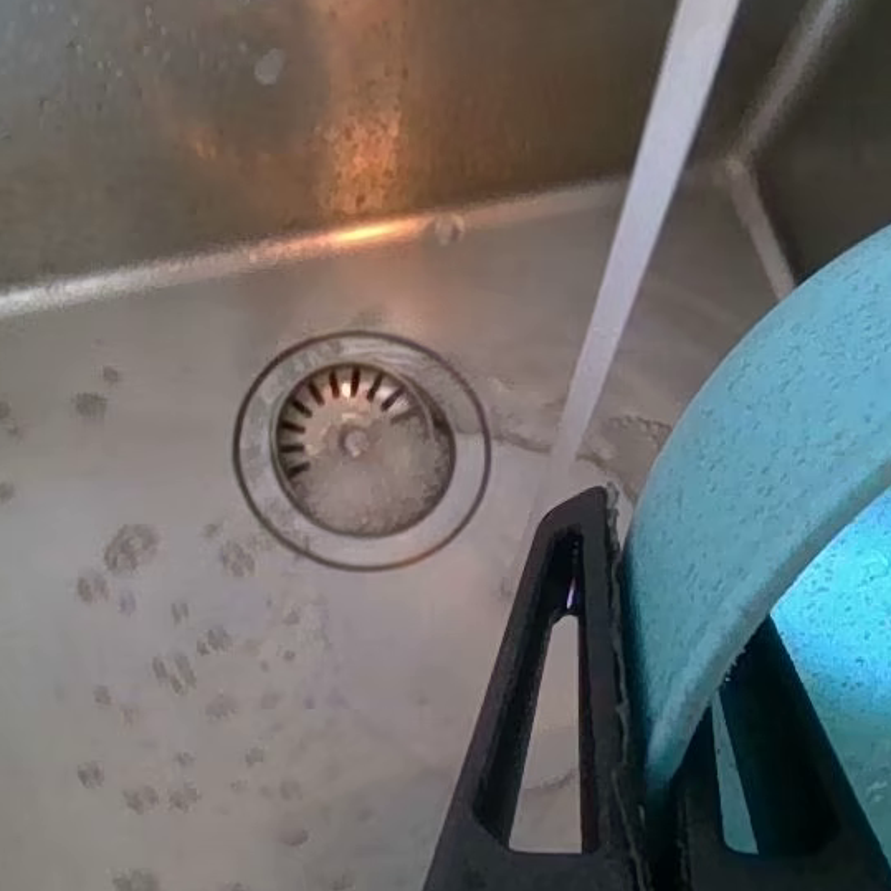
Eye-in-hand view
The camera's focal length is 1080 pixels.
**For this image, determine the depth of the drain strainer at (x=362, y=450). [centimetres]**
53.3 cm

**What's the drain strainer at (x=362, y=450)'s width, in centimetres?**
12.3 cm

